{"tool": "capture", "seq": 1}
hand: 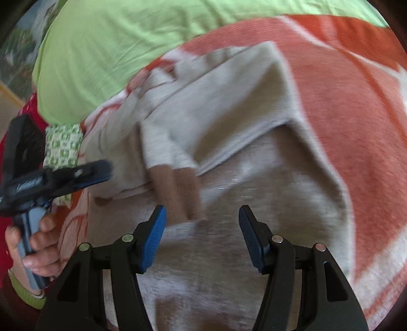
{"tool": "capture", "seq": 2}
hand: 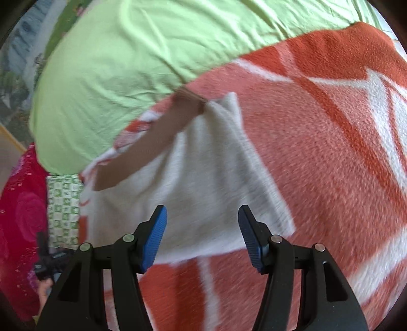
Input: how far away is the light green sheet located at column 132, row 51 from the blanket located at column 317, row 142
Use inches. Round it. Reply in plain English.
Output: Looks like 14 inches.
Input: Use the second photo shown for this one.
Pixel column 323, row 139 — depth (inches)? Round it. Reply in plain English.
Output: It's roughly 6 inches from the lens.
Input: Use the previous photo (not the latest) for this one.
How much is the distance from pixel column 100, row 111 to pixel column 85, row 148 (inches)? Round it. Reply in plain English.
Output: ~6 inches
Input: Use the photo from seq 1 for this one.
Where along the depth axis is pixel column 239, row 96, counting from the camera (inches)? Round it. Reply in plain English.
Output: Pixel column 239, row 96 sits about 7 inches away.
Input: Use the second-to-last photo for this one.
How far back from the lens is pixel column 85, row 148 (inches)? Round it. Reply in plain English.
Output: I'd say 18 inches.
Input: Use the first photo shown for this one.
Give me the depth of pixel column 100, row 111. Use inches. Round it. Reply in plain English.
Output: Estimated at 17 inches.
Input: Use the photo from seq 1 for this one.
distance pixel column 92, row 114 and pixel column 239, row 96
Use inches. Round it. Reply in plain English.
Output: 21 inches
